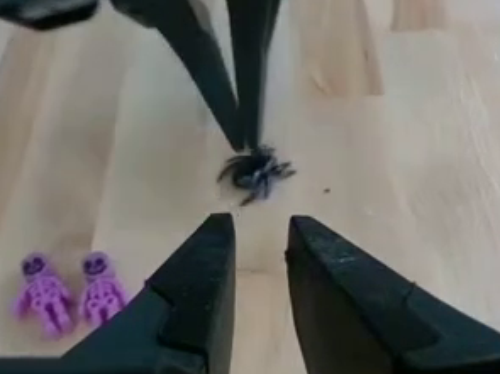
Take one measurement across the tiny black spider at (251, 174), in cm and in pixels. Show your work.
Real size ~ 2.4 cm
Opposite edges: (235, 189), (274, 154)
Apparent size = sqrt((274 - 235)**2 + (189 - 154)**2) = 52 px
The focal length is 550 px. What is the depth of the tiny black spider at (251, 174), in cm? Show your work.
Depth = focal length * real size / apparent size = 550 * 2.4 / 52 = 25.4 cm
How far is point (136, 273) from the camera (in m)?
0.22
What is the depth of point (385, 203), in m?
0.23
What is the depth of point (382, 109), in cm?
26.3
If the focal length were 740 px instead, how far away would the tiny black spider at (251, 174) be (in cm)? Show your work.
Depth = focal length * real size / apparent size = 740 * 2.4 / 52 = 34.2 cm
